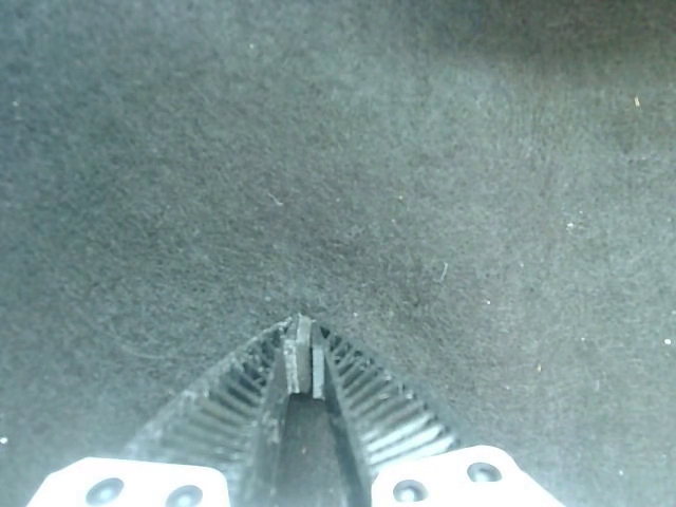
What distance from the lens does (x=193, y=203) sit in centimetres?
12.7

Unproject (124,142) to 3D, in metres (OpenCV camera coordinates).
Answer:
(-0.054, -0.027, 0.124)

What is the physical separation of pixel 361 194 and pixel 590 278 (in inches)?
2.80

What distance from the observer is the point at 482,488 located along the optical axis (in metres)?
0.082

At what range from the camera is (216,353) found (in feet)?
0.433

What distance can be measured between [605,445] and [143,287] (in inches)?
5.21

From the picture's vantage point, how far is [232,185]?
0.128 meters

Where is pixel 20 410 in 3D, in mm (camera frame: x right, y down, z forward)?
(-83, 44, 129)

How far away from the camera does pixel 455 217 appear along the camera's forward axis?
0.133 meters

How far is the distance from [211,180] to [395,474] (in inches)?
3.30

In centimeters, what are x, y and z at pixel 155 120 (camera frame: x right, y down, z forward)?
(-4.6, -3.2, 12.4)

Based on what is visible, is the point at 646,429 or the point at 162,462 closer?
the point at 162,462

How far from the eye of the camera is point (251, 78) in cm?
12.5

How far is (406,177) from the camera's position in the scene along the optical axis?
13.1 cm

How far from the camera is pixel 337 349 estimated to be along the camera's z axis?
12.2cm

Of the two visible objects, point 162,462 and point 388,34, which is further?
point 388,34

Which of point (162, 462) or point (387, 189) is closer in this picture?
point (162, 462)

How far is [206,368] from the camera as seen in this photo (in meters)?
0.132

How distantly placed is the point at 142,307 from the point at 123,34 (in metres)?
0.070

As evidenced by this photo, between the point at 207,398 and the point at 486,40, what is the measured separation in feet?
0.377

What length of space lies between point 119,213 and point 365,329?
7.3cm
